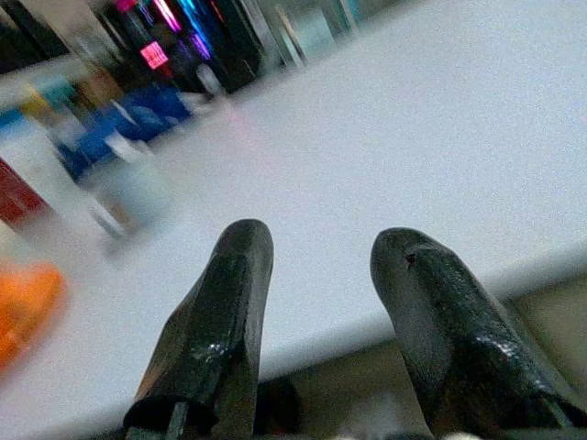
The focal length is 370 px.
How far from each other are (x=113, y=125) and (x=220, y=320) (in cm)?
100.8

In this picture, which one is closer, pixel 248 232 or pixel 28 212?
pixel 248 232

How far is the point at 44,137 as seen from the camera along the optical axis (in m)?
0.96

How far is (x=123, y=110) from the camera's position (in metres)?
0.94

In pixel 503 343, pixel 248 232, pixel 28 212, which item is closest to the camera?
pixel 503 343

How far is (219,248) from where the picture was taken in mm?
81

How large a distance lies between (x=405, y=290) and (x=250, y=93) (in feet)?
2.68

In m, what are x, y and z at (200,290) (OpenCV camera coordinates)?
(-0.017, 0.014, 0.068)

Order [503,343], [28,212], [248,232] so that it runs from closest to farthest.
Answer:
[503,343], [248,232], [28,212]

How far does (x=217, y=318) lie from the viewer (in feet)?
0.20

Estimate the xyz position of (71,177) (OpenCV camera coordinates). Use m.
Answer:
(-0.588, -0.100, 0.970)

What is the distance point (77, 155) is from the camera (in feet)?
3.11

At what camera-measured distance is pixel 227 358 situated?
0.193 feet

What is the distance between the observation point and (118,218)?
1.390 ft

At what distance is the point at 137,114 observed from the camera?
925 millimetres

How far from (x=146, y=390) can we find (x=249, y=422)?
0.069 feet

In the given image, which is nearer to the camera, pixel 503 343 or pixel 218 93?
pixel 503 343

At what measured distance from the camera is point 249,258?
77 millimetres

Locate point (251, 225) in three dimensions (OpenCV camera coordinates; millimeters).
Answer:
(-11, 3, 93)

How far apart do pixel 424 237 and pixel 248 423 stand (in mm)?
53

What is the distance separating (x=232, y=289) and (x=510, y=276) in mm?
153
